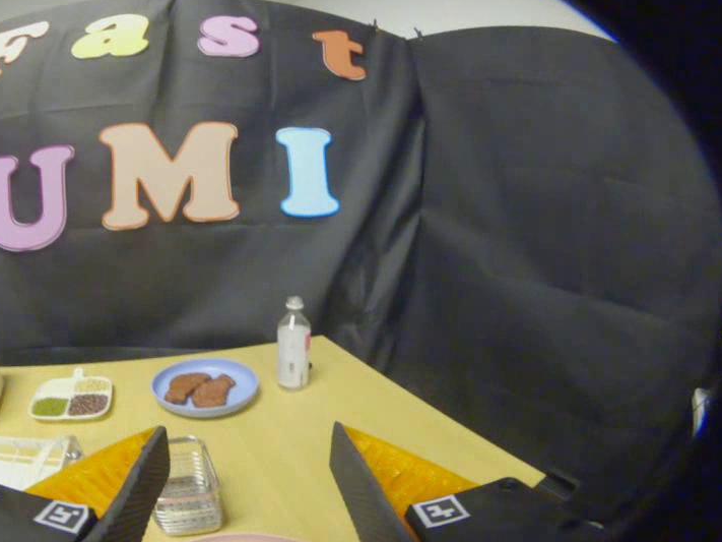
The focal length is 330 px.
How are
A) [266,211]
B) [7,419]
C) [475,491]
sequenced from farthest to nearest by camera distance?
[266,211] → [7,419] → [475,491]

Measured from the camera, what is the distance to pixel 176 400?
0.470 meters

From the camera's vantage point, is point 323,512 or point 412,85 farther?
point 412,85

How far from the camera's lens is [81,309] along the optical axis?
641mm

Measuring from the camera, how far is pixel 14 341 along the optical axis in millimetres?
513

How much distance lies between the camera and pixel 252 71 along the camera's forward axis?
83.3cm

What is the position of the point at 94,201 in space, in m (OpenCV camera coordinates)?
(-0.650, -0.230, 0.633)

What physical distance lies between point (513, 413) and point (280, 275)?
2.836ft

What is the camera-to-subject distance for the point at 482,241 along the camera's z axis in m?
0.992

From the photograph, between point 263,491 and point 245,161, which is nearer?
point 263,491

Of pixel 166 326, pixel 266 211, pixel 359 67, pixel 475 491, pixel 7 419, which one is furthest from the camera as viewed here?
pixel 359 67

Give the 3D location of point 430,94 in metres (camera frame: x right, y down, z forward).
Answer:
(0.330, -0.768, 1.100)

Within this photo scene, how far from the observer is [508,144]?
34.96 inches

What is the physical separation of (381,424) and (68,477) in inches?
20.46

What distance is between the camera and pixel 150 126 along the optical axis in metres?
0.690

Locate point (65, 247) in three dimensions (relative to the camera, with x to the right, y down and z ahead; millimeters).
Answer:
(-730, -94, 598)

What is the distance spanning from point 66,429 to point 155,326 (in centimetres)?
48.6

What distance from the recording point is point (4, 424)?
253 millimetres

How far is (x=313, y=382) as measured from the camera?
625 mm

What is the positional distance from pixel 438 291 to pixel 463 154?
0.535 metres

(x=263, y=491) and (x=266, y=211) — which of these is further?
(x=266, y=211)

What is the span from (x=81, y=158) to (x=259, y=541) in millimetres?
985

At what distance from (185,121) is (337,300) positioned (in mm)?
780
